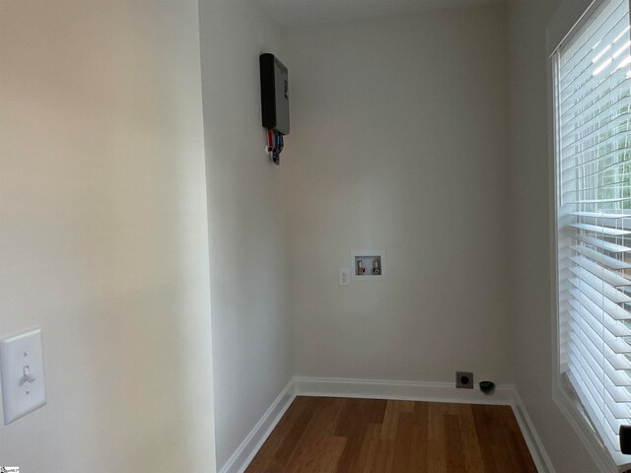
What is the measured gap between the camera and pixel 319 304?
3.25m

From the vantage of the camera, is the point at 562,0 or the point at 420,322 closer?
the point at 562,0

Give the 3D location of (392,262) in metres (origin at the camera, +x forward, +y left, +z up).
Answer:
(3.14, -0.48, -0.16)

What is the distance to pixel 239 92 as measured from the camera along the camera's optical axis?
7.93 feet

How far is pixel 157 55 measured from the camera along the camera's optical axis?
1.06 m

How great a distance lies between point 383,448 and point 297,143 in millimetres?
1850

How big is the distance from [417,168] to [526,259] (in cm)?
87

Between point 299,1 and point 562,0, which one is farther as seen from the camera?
point 299,1

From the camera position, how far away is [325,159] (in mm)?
3189

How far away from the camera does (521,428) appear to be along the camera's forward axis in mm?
2652

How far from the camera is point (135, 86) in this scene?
3.24ft

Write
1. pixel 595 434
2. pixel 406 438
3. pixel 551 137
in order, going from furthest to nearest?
pixel 406 438
pixel 551 137
pixel 595 434

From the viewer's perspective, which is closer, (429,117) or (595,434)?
(595,434)

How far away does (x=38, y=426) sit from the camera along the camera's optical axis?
2.41 ft

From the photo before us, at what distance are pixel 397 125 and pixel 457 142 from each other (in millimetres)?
372

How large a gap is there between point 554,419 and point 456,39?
2131 millimetres

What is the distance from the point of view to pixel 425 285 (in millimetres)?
3105

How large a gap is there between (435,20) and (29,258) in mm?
2875

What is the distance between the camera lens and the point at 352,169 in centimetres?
316

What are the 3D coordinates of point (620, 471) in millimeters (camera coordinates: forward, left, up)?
(1264, -761, -586)

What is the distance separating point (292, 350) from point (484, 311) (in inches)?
48.1

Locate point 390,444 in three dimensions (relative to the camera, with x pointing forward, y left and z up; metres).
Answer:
(2.54, -0.38, -1.05)

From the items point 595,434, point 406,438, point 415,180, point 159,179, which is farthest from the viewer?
point 415,180
